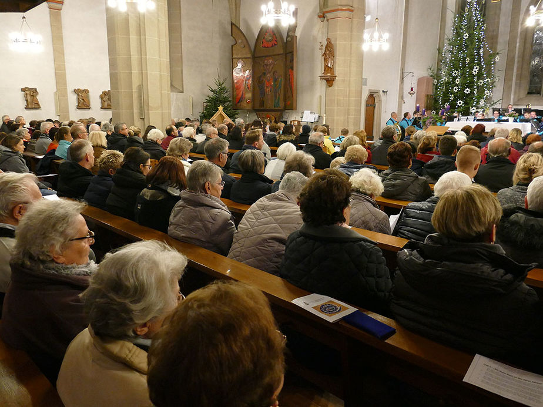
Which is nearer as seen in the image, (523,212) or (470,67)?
(523,212)

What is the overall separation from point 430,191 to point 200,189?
261 cm

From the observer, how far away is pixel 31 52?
1385 centimetres

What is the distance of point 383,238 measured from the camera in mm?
3344

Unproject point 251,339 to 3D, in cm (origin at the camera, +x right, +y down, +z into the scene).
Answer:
(-4, 29, 92)

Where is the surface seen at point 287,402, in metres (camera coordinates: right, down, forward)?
(0.08, 1.06, 2.32)

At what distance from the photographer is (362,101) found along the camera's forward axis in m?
17.6

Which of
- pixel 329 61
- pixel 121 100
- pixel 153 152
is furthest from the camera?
pixel 329 61

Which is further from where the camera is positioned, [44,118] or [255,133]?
[44,118]

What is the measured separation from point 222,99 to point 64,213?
1541 cm

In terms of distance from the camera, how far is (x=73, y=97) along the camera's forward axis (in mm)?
14852

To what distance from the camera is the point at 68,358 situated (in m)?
1.45

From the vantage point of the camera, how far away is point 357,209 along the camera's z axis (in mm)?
3699

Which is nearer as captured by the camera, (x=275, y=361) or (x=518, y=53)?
(x=275, y=361)

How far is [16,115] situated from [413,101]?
617 inches

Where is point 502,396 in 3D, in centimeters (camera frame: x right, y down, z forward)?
(81, 67, 152)

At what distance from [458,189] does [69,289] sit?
183 centimetres

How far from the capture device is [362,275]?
2.26m

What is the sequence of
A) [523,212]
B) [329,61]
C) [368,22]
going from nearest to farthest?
[523,212], [329,61], [368,22]

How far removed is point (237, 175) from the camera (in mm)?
6238

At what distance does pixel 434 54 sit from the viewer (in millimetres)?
19828

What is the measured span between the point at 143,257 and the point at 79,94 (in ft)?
50.0

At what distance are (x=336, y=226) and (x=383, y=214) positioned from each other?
1552 mm
